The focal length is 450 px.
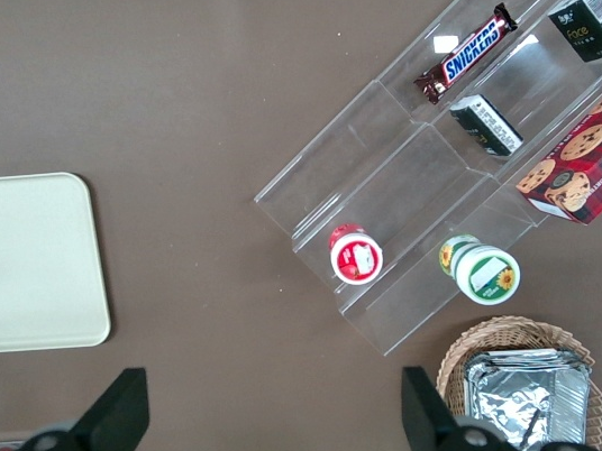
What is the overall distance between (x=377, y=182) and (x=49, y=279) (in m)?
0.48

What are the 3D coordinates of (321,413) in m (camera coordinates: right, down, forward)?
(0.031, 0.277, 0.661)

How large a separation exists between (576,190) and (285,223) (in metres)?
0.34

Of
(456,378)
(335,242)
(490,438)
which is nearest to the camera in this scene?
(490,438)

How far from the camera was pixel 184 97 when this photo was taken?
22.90 inches

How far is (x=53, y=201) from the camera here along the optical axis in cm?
61.3

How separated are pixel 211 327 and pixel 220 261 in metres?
0.10

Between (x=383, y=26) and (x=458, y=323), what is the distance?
416 millimetres

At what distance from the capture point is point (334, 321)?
24.99 inches

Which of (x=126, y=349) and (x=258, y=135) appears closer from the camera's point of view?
(x=258, y=135)

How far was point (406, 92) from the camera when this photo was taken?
22.54 inches

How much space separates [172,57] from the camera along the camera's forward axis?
0.57 meters

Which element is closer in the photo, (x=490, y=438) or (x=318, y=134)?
(x=490, y=438)

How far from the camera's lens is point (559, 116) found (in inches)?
21.42

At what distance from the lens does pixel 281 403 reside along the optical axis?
2.168 feet

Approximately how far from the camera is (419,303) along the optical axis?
0.58m

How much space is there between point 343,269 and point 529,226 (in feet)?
0.84

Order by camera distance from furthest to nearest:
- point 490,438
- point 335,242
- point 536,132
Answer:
1. point 536,132
2. point 335,242
3. point 490,438

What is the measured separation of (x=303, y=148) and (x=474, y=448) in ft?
1.70

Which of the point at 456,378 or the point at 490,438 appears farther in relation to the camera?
the point at 456,378

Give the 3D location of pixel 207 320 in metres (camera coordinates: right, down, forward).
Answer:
(-0.134, 0.136, 0.641)

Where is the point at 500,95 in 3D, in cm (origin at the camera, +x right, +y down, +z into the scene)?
(25.6, -16.7, 56.9)

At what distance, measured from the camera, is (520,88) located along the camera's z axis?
0.56 meters
